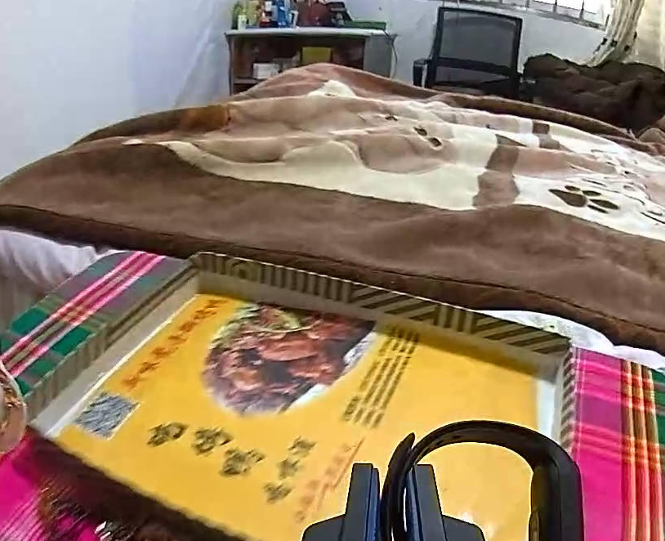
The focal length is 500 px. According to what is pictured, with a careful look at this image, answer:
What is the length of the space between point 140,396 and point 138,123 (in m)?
0.737

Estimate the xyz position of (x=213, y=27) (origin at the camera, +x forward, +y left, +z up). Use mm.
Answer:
(2163, 581, 1172)

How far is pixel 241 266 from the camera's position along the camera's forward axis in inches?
17.29

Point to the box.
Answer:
[310, 412]

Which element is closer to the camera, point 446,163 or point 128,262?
point 128,262

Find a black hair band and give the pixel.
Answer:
(546, 461)

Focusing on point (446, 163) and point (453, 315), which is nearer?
point (453, 315)

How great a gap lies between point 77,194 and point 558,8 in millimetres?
2453

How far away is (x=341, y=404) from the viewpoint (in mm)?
324

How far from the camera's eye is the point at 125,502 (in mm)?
246

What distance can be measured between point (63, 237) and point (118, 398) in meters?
0.386

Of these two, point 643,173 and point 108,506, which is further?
point 643,173

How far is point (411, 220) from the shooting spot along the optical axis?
2.275 ft

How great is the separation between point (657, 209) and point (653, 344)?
0.541 m

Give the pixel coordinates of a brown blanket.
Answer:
(432, 191)

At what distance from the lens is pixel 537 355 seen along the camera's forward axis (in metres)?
0.355

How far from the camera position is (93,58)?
5.064 feet

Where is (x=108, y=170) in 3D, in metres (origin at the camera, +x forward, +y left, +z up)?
(0.752, 0.363, 0.172)

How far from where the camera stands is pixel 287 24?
232.6 cm

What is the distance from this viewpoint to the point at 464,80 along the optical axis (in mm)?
2315
